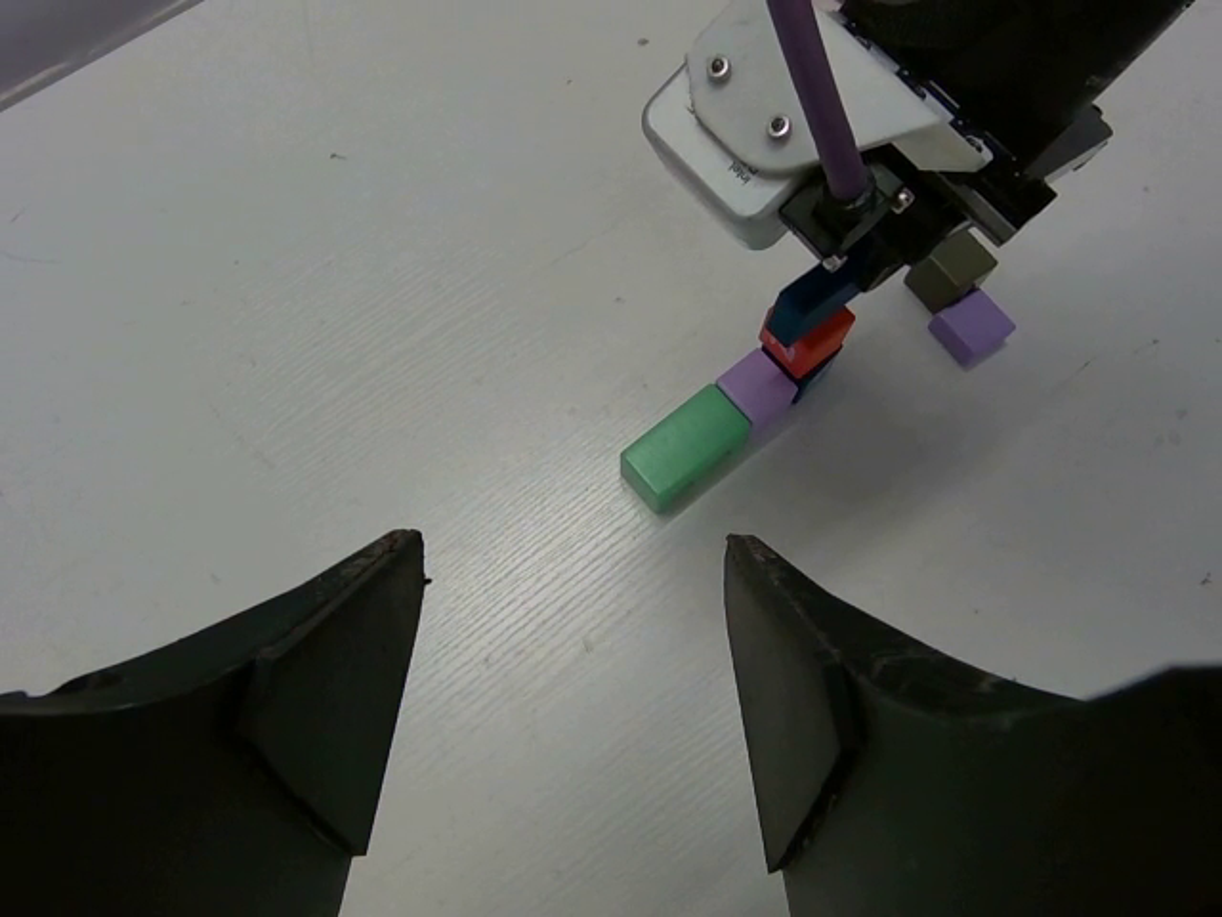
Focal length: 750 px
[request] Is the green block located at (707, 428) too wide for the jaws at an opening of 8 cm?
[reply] no
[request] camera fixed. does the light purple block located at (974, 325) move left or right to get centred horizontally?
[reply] left
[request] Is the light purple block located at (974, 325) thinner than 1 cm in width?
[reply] no
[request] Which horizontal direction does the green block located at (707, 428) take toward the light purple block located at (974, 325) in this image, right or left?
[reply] right
